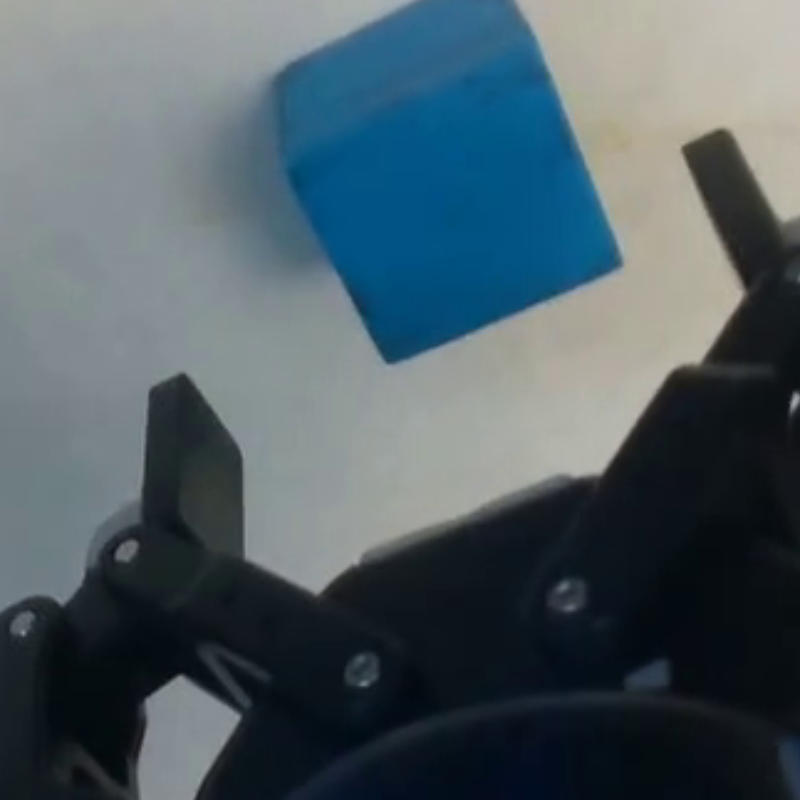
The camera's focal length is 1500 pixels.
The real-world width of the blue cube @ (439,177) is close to 5 cm.
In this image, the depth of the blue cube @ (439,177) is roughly 27 cm.
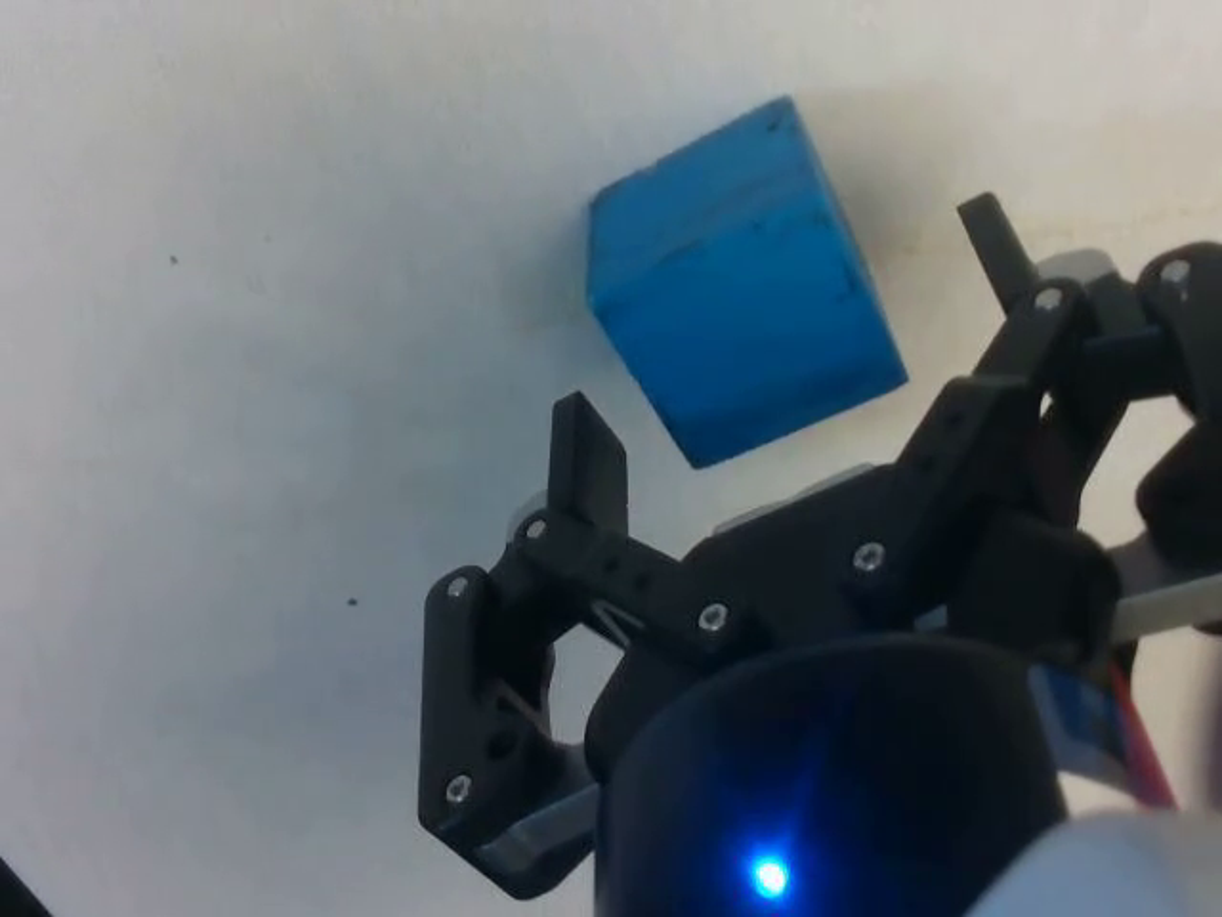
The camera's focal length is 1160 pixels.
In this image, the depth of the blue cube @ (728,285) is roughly 22 cm.
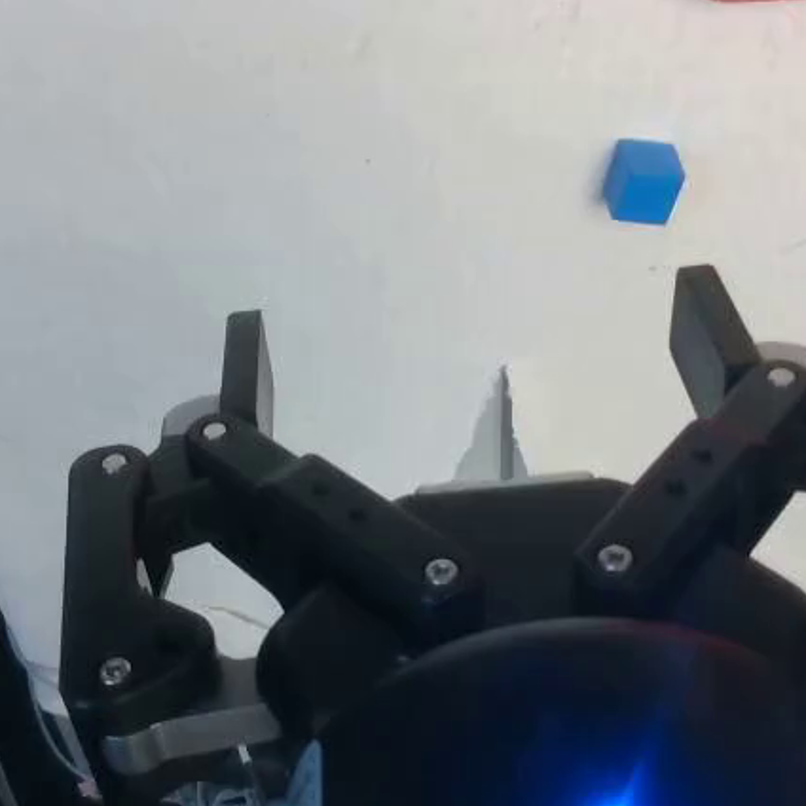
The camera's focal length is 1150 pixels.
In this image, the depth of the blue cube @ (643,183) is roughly 57 cm.
